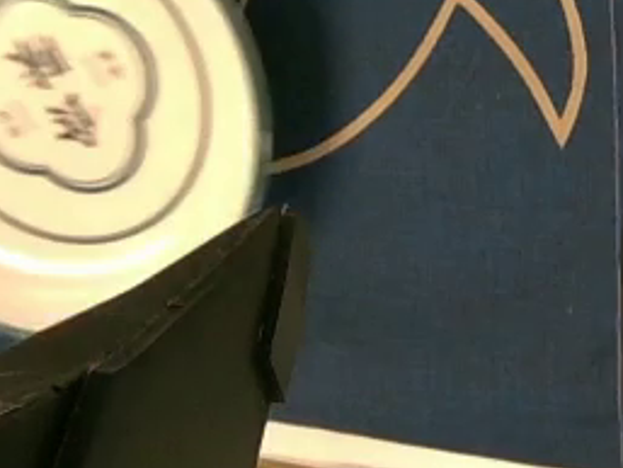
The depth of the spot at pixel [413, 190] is 13.4 inches.
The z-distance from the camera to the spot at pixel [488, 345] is 13.3 inches.
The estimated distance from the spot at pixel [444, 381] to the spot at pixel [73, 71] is 6.9 inches.
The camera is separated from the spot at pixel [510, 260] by 12.8 inches.
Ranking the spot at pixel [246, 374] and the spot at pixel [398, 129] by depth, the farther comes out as the spot at pixel [398, 129].
